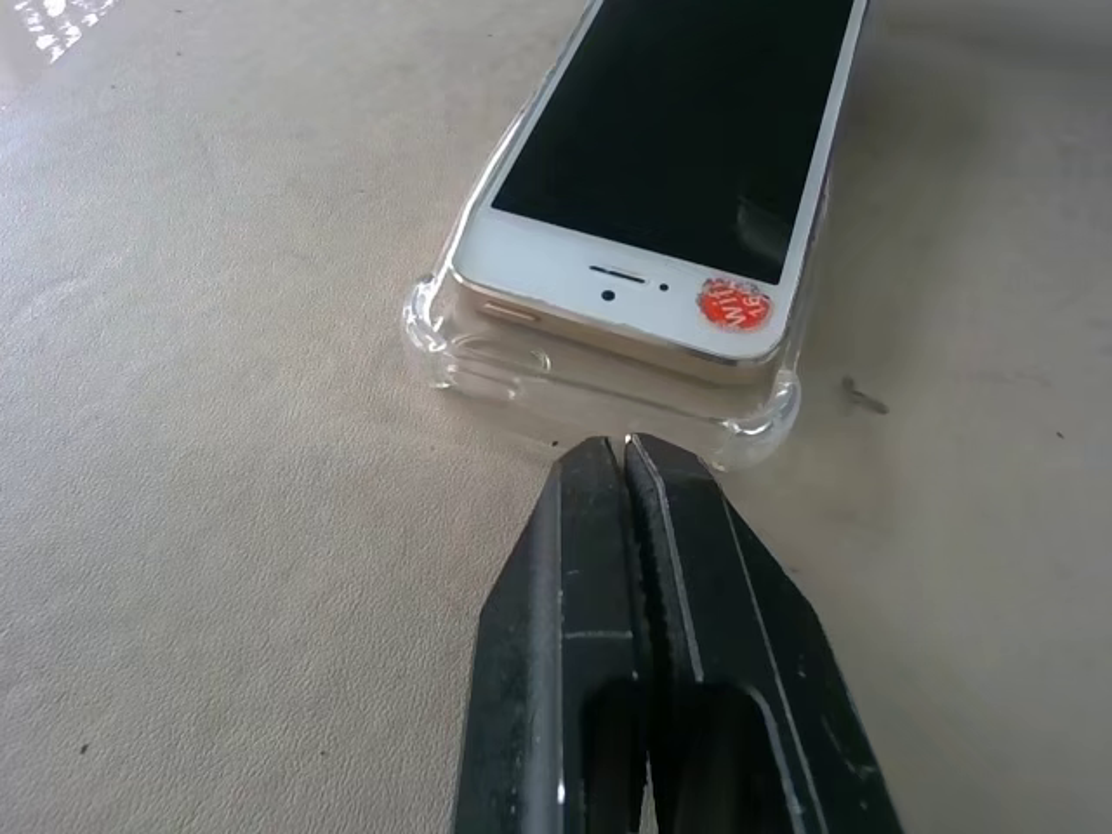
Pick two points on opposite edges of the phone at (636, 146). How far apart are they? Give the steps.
True size ≈ 5.4 cm
Edge pixels: (522, 114), (821, 199)
Apparent size = √((821 − 522)² + (199 − 114)²) = 311 px
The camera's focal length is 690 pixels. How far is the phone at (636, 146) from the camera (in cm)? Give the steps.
Depth = focal length × true size / apparent size = 690 × 5.4 / 311 = 12.0 cm
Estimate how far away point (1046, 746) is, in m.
0.088
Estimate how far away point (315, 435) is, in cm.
11.7
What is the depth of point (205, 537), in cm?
10.9
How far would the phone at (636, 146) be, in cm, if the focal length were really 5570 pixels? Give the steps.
Depth = focal length × true size / apparent size = 5570 × 5.4 / 311 = 96.7 cm
